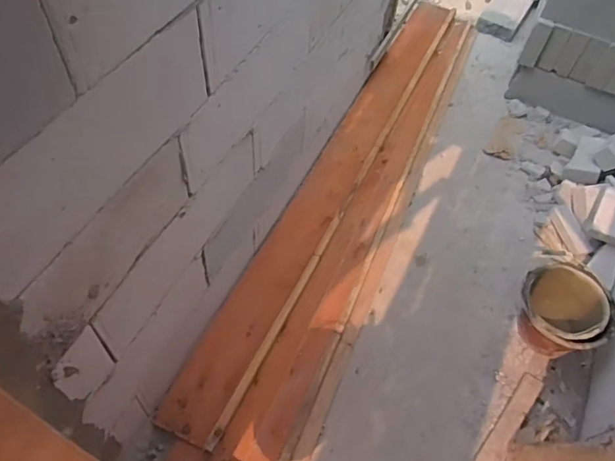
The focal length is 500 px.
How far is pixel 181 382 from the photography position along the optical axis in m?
1.41

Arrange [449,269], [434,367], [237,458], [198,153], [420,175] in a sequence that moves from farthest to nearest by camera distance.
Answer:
[420,175]
[449,269]
[434,367]
[237,458]
[198,153]

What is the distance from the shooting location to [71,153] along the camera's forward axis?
0.71m

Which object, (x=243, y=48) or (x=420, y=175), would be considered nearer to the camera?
(x=243, y=48)

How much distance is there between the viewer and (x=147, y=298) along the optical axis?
3.606ft

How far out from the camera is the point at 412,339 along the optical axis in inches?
60.59

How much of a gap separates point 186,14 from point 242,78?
0.27m

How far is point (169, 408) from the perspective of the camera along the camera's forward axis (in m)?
1.38

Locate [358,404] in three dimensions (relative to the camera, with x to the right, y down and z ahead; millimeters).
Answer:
(148, 497, 1438)

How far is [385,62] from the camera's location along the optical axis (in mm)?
2231

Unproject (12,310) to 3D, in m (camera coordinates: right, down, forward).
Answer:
(-0.412, 0.112, 0.720)

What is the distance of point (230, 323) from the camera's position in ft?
4.93

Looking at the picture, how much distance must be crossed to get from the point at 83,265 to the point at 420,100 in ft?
5.36

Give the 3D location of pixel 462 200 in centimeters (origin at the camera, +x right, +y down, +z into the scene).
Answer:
(59.5, -11.5, 191.5)

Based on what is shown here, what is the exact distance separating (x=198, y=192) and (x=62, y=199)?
39.1cm

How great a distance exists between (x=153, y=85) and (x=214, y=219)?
0.47 metres

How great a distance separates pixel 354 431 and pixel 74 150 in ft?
3.48

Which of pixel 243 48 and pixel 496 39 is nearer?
pixel 243 48

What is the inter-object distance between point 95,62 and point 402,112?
5.068 ft

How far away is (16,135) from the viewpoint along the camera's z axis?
623mm

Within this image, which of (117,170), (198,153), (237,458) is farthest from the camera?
(237,458)

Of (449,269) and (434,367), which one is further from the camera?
(449,269)

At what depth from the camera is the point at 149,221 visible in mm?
981
